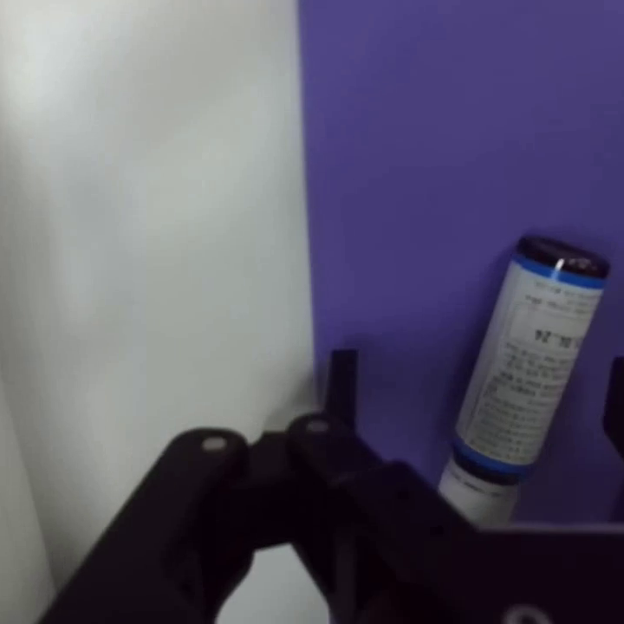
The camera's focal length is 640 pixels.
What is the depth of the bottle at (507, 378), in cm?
16.5
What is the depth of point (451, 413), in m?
0.187
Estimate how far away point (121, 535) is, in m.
0.091
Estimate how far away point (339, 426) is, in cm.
12.2
